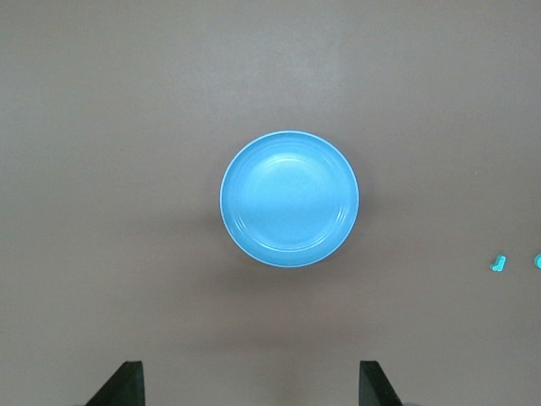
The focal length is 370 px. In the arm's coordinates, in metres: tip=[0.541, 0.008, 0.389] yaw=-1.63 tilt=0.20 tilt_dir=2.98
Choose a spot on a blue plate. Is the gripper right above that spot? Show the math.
Blue plate: pixel (288, 188)
Going straight down, the gripper lands at: (273, 198)
Offset right in the image ≈ 0.021 m
Offset up in the image ≈ 0.014 m
Image right, in the arm's axes = (cos(yaw), sin(yaw)) = (cos(-1.63), sin(-1.63)) = (-0.059, -0.998)
Image up, in the arm's axes = (-sin(yaw), cos(yaw)) = (0.998, -0.059)
Move = offset right × image right + offset up × image up = 0.021 × (-0.059, -0.998) + 0.014 × (0.998, -0.059) = (0.013, -0.022) m
New position = tip + move = (0.541, 0.008) + (0.013, -0.022) = (0.554, -0.014) m
Length of the move = √(0.013² + (-0.022)²) = 0.026 m
Lined up (within 0.02 m)? 0.026 ≥ 0.02, so no
